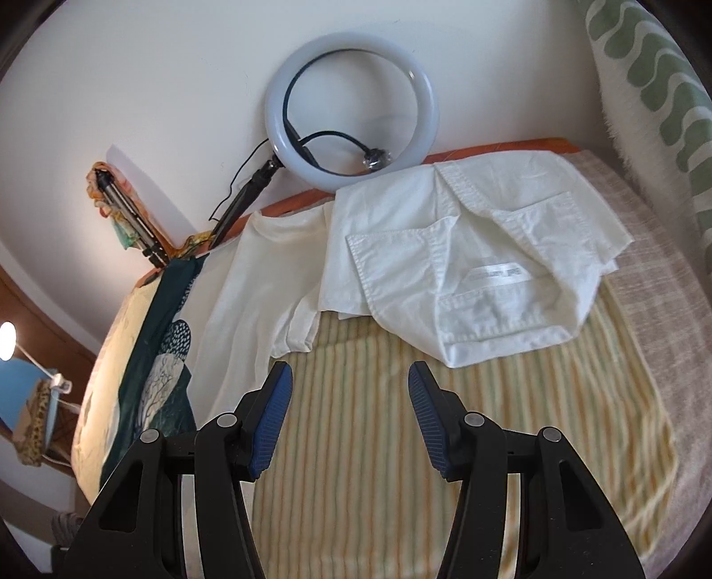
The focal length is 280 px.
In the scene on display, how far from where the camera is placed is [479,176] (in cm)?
24.0

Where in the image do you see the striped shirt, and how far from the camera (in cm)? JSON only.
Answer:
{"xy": [371, 461], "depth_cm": 15.7}

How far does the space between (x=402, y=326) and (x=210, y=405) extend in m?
0.20

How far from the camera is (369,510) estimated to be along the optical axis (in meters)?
0.14

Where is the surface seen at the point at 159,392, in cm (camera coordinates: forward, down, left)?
(27.1, 13.3, 25.6)

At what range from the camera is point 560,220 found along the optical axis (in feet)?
0.57

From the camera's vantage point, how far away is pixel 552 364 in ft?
0.48

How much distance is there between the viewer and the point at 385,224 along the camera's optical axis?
24.3 centimetres

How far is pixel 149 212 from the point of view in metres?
0.48

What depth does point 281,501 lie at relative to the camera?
0.15 m

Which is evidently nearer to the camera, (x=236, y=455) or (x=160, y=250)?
(x=236, y=455)

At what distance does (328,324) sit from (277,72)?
36.3 cm

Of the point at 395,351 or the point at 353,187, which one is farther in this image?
the point at 353,187

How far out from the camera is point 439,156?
0.38m

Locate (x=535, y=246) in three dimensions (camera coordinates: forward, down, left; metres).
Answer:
(0.169, -0.032, -0.132)

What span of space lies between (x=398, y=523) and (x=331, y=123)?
470 millimetres

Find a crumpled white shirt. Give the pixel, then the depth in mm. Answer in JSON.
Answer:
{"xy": [468, 267], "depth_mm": 185}

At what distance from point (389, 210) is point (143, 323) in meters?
0.48

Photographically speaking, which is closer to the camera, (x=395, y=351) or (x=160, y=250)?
(x=395, y=351)

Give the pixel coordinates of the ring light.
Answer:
(351,111)
